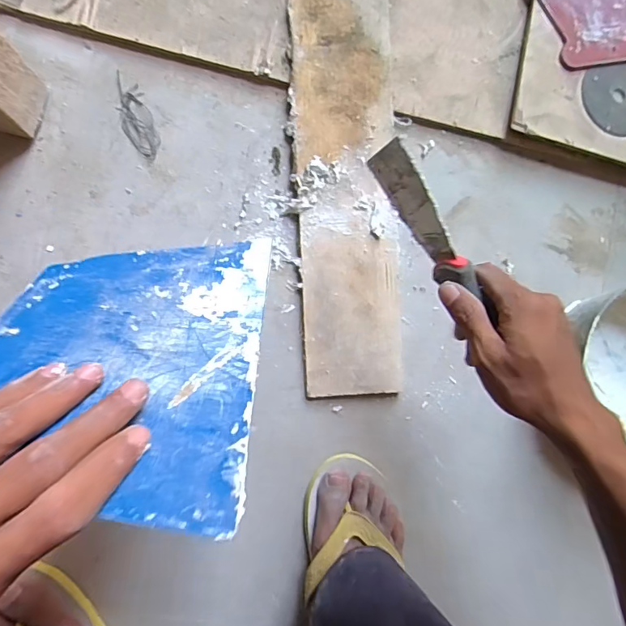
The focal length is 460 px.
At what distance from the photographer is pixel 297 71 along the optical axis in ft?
1.529

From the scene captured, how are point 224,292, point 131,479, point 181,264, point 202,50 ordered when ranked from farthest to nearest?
point 202,50 → point 181,264 → point 224,292 → point 131,479

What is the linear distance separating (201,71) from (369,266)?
26.8 centimetres

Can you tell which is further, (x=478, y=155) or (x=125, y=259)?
(x=478, y=155)

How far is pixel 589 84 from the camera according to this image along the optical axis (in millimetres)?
512

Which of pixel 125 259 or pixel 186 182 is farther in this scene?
pixel 186 182

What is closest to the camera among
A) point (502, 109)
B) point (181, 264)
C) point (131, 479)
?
point (131, 479)

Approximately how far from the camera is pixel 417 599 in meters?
0.296

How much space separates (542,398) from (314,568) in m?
0.275

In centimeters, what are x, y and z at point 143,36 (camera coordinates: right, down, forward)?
(-17.0, -27.8, 45.0)

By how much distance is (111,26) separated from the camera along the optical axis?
1.460ft

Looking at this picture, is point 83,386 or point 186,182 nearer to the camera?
point 83,386

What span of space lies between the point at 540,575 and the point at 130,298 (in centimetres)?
54.9

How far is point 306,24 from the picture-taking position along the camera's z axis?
46.6 cm

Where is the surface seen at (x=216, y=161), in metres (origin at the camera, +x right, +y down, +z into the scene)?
(-0.100, -0.157, 0.467)

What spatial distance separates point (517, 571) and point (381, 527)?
0.727ft

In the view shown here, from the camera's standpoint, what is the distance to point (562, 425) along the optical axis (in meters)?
0.283

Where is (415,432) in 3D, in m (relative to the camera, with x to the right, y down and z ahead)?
(0.111, 0.129, 0.500)

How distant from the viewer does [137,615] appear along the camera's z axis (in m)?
0.458

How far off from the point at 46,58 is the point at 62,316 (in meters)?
0.335

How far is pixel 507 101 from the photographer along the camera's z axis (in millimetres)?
506

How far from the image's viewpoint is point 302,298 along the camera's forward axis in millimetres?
470

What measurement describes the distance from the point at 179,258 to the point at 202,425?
154mm
